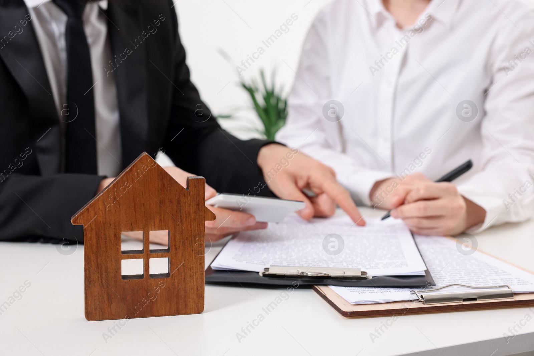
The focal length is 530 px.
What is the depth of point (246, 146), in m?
0.787
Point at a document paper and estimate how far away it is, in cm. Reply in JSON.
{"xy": [323, 249], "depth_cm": 56.6}
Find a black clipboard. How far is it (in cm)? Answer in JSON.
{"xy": [313, 281], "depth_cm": 48.5}
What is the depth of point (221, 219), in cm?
56.8
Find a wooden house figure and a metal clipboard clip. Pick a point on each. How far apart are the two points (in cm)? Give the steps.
Wooden house figure: pixel (145, 215), depth ≈ 42.8 cm
Metal clipboard clip: pixel (314, 272), depth ≈ 49.0 cm
Offset across the image ≈ 15.2 cm
Depth offset = 49.0 - 42.8 = 6.2 cm
Distance = √(offset across the image² + depth offset²) = √(15.2² + 6.2²) = 16.4 cm
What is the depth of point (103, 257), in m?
0.423
